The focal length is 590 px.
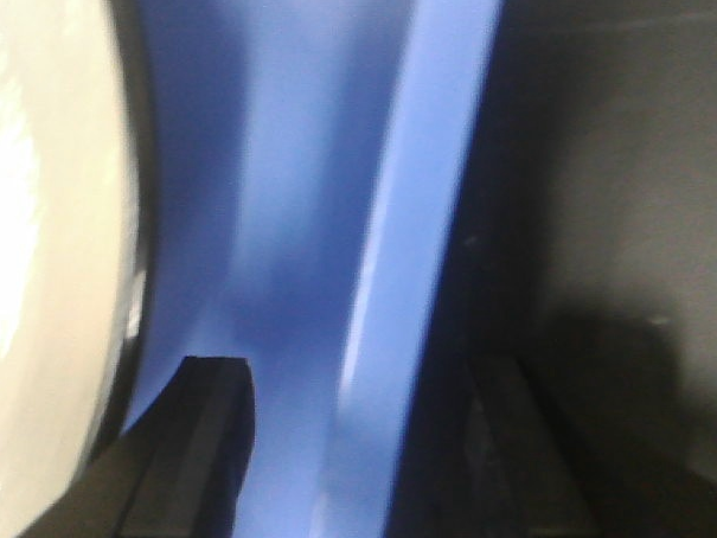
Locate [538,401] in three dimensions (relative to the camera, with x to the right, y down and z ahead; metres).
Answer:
(0.029, 0.021, 0.096)

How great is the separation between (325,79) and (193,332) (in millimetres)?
68

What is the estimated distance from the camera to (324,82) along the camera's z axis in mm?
136

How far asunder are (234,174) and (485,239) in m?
0.060

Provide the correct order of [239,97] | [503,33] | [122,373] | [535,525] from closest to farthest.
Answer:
[535,525]
[122,373]
[503,33]
[239,97]

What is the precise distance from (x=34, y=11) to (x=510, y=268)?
0.109 m

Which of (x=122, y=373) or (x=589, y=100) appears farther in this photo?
(x=589, y=100)

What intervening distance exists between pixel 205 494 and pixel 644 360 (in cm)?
8.7

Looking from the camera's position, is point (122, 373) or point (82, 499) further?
point (122, 373)

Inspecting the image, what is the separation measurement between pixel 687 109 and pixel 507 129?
0.033 meters

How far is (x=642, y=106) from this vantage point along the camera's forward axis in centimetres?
11.3

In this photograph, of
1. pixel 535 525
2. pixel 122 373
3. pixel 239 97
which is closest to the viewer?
pixel 535 525

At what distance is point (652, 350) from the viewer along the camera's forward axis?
117mm

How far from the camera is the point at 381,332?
0.105m

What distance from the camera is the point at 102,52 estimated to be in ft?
0.338

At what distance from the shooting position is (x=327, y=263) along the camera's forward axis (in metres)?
0.139

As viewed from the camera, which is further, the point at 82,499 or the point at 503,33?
the point at 503,33

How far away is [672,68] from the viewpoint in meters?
0.111

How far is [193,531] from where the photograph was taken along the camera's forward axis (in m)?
0.070

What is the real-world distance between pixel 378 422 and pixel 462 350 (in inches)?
1.30

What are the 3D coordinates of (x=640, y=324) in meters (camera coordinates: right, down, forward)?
(0.055, 0.011, 0.117)

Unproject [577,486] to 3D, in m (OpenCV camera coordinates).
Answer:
(0.028, 0.028, 0.077)

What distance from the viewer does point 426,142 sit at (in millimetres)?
100
